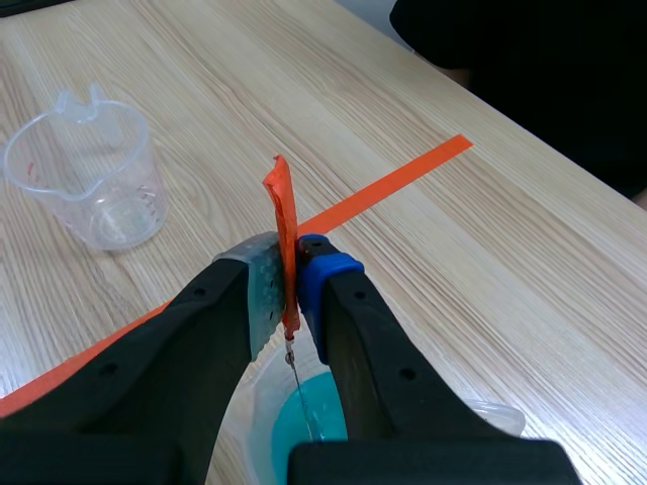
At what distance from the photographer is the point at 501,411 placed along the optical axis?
10.29 inches

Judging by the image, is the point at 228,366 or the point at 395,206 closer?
the point at 228,366

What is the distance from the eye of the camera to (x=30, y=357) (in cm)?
27.5

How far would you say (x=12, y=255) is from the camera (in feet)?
1.05

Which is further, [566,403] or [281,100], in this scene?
[281,100]

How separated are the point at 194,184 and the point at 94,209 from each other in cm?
11.1

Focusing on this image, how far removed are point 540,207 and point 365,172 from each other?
0.535ft

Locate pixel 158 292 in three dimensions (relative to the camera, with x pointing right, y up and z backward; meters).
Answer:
(-0.132, -0.041, -0.305)

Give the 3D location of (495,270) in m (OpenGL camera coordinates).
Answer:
(0.135, -0.025, -0.322)

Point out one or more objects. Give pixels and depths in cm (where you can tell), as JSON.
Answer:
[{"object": "liquid", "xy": [312, 414]}, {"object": "tape", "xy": [394, 187], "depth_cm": 36.8}, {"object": "thin wire", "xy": [298, 394]}, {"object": "empty cup", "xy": [92, 171], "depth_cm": 35.1}]

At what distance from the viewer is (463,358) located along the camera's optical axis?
28.1 centimetres

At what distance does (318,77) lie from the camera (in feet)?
1.50

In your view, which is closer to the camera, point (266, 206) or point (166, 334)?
point (166, 334)

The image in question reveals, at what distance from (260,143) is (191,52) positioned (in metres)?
0.19

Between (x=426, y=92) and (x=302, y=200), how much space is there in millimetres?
208

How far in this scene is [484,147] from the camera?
15.76 inches

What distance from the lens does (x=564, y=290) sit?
1.025 feet

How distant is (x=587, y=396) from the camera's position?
10.54 inches
